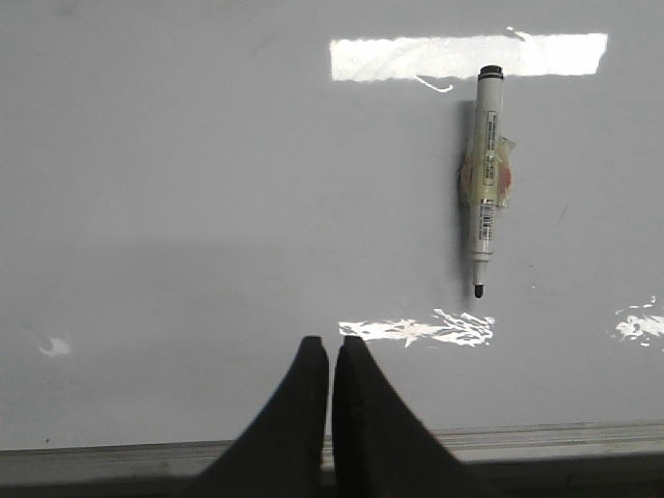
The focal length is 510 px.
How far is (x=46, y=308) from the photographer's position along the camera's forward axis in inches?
11.94

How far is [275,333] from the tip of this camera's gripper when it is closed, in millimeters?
197

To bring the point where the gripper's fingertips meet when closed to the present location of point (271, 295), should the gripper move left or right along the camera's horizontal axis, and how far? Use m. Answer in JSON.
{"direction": "left", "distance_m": 0.037}

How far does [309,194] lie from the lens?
12.52 inches

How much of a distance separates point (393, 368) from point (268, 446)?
247 millimetres

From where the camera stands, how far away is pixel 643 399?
315 mm

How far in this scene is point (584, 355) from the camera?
315 millimetres

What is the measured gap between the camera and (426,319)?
0.312 metres

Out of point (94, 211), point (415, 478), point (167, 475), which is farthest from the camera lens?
point (94, 211)

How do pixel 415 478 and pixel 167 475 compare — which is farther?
pixel 167 475

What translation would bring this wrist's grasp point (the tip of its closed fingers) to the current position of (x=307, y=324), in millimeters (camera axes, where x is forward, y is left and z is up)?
(193, 15, -25)

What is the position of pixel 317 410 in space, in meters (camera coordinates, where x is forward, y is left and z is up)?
(0.083, 0.002, -0.029)

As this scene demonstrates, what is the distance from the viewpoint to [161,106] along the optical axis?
32.0 centimetres

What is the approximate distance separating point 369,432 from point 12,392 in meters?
0.298

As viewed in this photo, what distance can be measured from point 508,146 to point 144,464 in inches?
11.18

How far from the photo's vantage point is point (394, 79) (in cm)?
32.9

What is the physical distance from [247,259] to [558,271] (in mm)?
192

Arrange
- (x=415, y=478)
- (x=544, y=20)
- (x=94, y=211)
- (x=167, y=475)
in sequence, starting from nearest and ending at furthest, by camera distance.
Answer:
1. (x=415, y=478)
2. (x=167, y=475)
3. (x=94, y=211)
4. (x=544, y=20)

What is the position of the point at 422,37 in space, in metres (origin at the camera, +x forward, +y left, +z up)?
(0.333, -0.058, 0.123)

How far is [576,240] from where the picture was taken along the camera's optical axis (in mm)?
322

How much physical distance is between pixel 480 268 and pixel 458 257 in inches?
0.79

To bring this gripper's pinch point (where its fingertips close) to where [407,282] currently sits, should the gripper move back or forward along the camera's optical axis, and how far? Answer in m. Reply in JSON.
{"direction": "forward", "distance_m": 0.198}

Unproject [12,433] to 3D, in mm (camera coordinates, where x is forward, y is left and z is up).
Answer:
(295, 183, -117)

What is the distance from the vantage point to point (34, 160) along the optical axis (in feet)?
1.025

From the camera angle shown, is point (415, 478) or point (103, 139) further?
point (103, 139)

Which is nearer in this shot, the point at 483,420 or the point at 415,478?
the point at 415,478

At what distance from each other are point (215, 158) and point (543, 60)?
0.220m
